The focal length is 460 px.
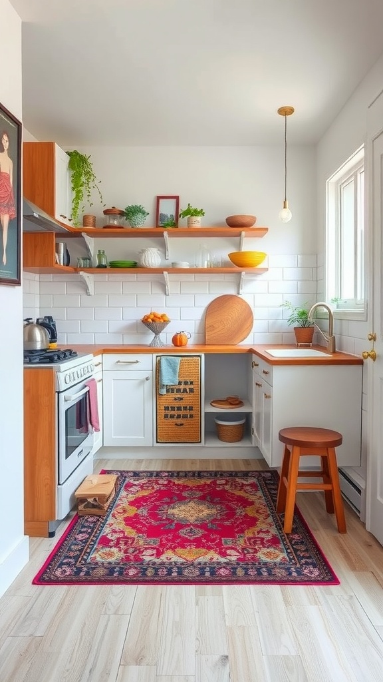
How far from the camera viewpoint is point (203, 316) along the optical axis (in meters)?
4.02

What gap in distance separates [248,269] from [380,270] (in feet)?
5.10

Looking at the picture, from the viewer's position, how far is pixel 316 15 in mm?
2184

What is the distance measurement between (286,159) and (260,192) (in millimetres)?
351

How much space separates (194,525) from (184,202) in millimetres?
2657

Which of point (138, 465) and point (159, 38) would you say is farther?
point (138, 465)

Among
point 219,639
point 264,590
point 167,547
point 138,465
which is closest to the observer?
point 219,639

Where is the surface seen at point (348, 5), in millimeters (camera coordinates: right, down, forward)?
(720, -1540, 2109)

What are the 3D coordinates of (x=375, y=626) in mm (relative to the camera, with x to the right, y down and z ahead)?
(682, 1056, 1700)

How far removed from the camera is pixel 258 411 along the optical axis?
11.0 ft

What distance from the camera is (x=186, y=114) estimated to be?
3.30 m

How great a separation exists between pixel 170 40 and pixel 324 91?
1100mm

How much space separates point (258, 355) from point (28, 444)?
1.65m

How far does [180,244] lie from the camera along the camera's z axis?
3.99 meters

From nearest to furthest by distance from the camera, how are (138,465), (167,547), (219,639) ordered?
(219,639)
(167,547)
(138,465)

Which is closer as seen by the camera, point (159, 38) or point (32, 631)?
point (32, 631)

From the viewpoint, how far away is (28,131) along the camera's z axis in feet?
11.9

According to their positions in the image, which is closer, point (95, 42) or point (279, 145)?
point (95, 42)

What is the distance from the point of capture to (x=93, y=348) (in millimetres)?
3549

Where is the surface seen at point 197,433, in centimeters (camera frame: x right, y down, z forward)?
(4, 72, 354)

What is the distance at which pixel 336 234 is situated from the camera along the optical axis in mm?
3643

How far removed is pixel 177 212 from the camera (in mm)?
3953

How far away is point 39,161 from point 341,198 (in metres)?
2.27
